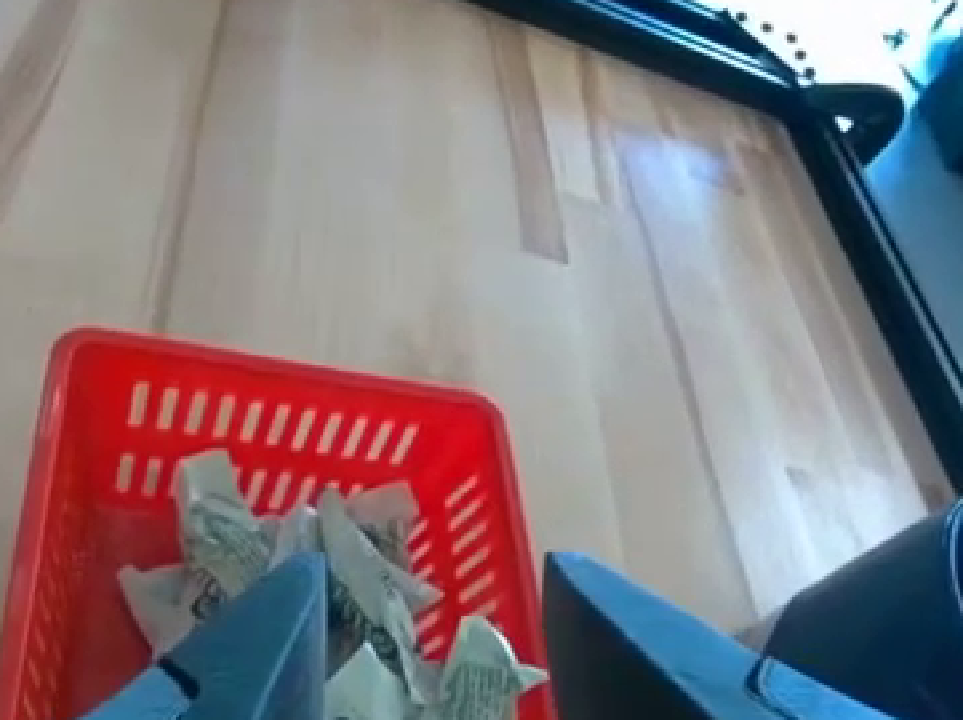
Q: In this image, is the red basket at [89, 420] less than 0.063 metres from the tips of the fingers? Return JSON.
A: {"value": false}
